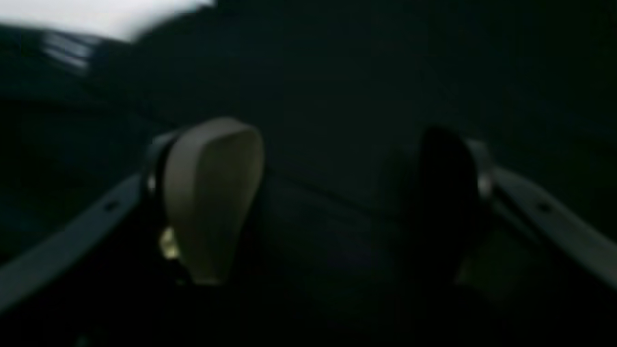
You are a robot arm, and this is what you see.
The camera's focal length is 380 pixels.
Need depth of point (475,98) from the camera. 141 mm
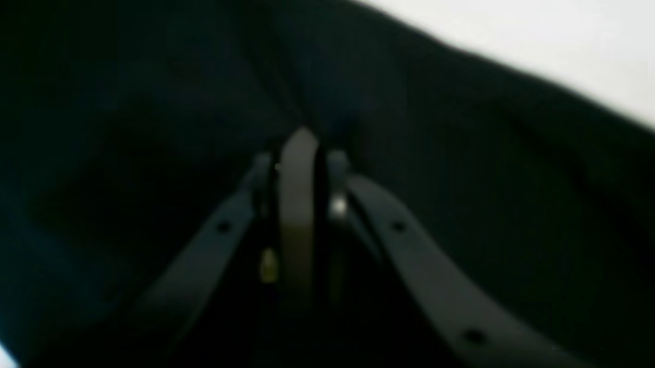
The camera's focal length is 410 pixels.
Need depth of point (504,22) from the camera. 161 mm
